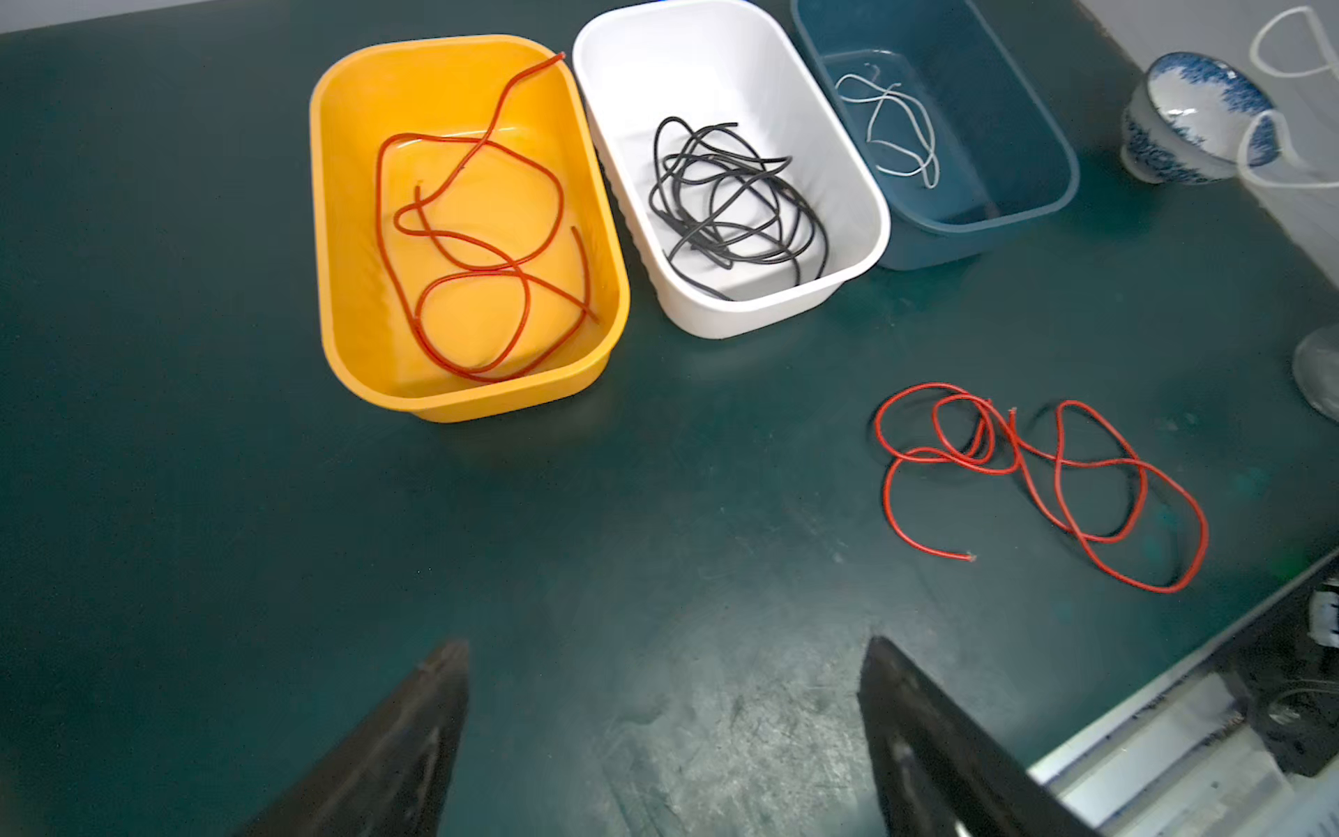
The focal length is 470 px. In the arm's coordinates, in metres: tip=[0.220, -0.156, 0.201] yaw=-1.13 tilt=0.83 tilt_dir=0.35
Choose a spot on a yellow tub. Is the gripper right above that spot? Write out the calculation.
Yellow tub: at (420, 85)
Where the gripper would land: (623, 620)
Error right in the image ~ -0.148 m
Error up in the image ~ 0.328 m
Image right, in the arm's axes = (cos(yaw), sin(yaw)) = (cos(-1.13), sin(-1.13)) = (0.427, -0.904)
Image up, in the arm's axes = (-sin(yaw), cos(yaw)) = (0.904, 0.427)
Move = error right * image right + error up * image up = -0.148 * (0.427, -0.904) + 0.328 * (0.904, 0.427) = (0.233, 0.274) m
Goal = tip + move = (0.220, -0.156) + (0.233, 0.274) = (0.453, 0.118) m
Length of the move = sqrt(0.233**2 + 0.274**2) = 0.360 m
Lined up (within 0.02 m)? 0.360 >= 0.02, so no
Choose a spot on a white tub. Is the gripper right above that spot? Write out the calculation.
White tub: at (704, 62)
Where the gripper would land: (623, 620)
Error right in the image ~ 0.060 m
Error up in the image ~ 0.401 m
Image right, in the arm's axes = (cos(yaw), sin(yaw)) = (cos(-1.13), sin(-1.13)) = (0.427, -0.904)
Image up, in the arm's axes = (-sin(yaw), cos(yaw)) = (0.904, 0.427)
Move = error right * image right + error up * image up = 0.060 * (0.427, -0.904) + 0.401 * (0.904, 0.427) = (0.388, 0.117) m
Goal = tip + move = (0.220, -0.156) + (0.388, 0.117) = (0.608, -0.039) m
Length of the move = sqrt(0.388**2 + 0.117**2) = 0.405 m
Lined up (within 0.02 m)? 0.405 >= 0.02, so no
